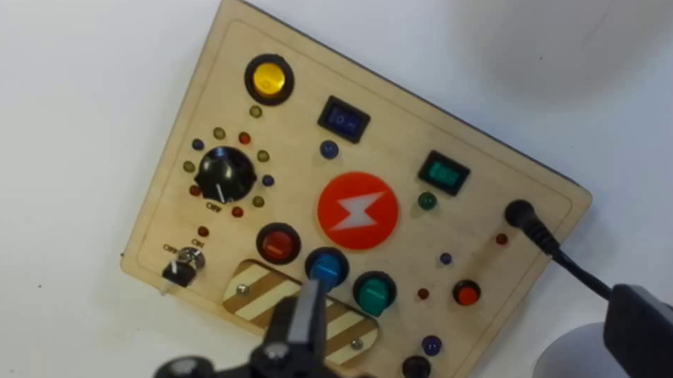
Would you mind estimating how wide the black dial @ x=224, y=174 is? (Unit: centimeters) ~2.6 centimeters
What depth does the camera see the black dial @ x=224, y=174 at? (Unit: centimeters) ~23.7 centimeters
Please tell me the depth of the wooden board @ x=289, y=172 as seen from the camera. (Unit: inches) ~9.7 inches
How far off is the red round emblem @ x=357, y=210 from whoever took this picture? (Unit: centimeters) ~24.9 centimeters
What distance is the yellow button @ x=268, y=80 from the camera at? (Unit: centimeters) ~23.0 centimeters
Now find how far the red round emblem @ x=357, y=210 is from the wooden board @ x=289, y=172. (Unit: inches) ~1.5 inches
